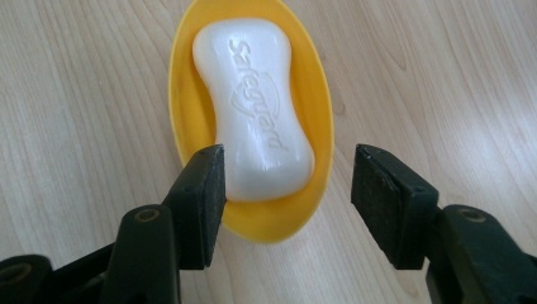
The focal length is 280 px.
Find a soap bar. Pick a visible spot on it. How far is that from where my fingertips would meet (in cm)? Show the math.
Where the fingertips would meet: pixel (289, 167), depth ≈ 11.2 cm
Soap bar: pixel (241, 48), depth ≈ 14.3 cm
Forward = object depth - fingertip depth = 14.3 - 11.2 = 3.1 cm
Right of the fingertips ≈ -2.3 cm
Down from the fingertips ≈ -6.0 cm
Straight-line distance = √(forward² + right² + down²) = √(3.1² + (-2.3)² + (-6.0)²) = 7.1 cm
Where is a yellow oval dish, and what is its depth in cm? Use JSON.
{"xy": [265, 222], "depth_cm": 13.2}
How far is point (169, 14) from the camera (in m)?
0.185
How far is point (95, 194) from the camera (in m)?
0.161
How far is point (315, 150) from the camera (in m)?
0.142
